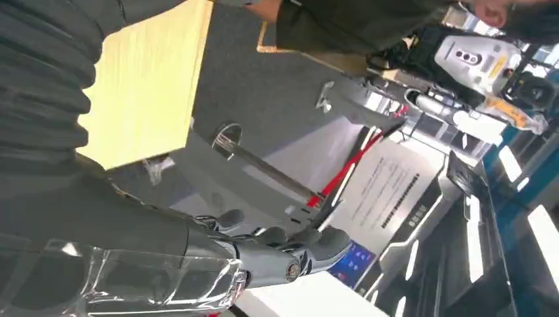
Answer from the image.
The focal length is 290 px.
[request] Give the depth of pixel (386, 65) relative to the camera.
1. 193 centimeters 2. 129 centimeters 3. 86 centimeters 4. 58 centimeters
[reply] 1
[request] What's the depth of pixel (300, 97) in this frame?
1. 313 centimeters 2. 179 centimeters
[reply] 1
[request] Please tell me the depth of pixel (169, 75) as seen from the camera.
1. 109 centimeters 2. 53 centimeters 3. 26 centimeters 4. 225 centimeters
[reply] 2
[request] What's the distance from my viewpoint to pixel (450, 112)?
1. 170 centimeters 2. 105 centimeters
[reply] 1
